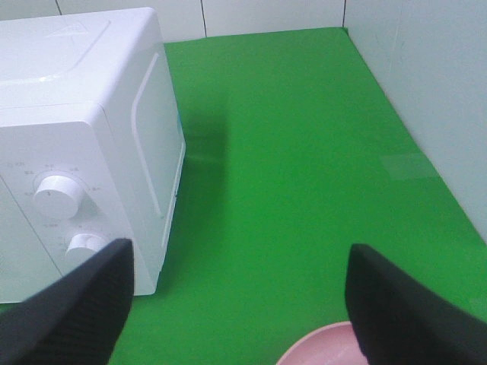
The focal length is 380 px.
What sign is the white knob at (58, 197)'s horizontal offset from centre if leftward counts as positive, negative or positive?
positive

Nudging the white knob sideways with fingers on its right side in the camera's view: away from the gripper or toward the gripper?
away from the gripper

